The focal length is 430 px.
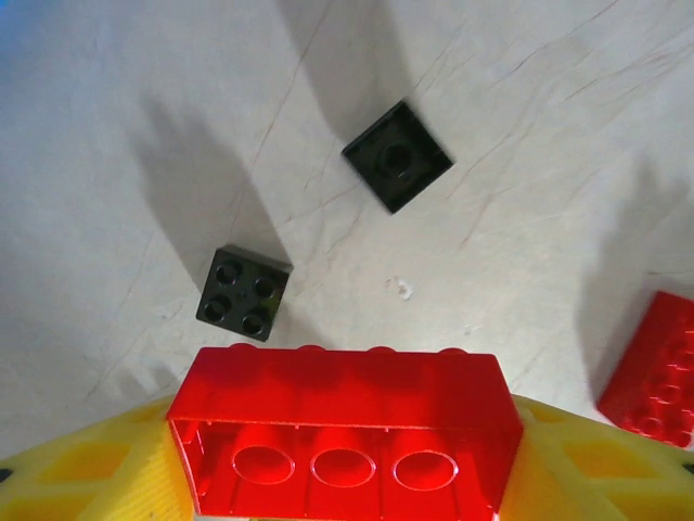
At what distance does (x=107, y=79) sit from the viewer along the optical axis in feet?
0.589

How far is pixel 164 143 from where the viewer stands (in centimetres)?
18.4

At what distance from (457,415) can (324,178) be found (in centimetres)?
13.0

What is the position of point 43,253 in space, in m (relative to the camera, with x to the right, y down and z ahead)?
(-0.134, -0.004, 0.191)

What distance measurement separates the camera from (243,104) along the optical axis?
0.595ft

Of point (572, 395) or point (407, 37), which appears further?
point (572, 395)

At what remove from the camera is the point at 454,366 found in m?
0.086

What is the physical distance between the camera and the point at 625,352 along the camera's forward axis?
0.199m

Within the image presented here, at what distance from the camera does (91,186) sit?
0.611ft

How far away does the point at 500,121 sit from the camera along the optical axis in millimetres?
183

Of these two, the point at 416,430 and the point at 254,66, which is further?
the point at 254,66

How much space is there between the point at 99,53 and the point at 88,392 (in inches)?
6.01

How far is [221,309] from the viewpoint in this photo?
0.172 m

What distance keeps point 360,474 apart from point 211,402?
0.032 metres

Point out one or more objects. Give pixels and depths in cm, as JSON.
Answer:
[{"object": "red lego", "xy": [345, 418], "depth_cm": 7.6}]

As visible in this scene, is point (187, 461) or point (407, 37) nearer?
point (187, 461)

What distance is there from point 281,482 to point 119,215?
14.8 centimetres

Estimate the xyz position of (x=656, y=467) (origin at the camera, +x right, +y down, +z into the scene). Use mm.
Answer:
(48, 31, 64)
